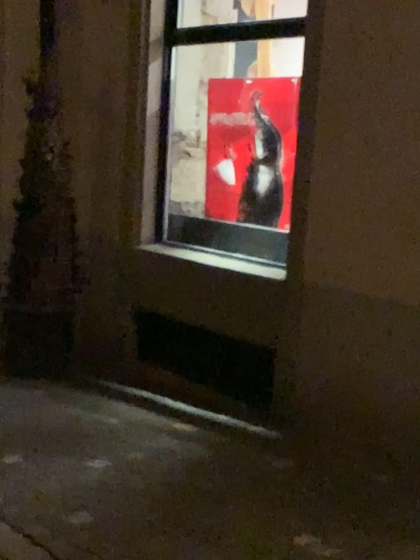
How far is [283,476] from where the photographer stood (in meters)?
4.45

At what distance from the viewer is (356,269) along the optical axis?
494 cm

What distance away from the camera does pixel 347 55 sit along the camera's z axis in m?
4.94

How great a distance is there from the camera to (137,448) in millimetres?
4874
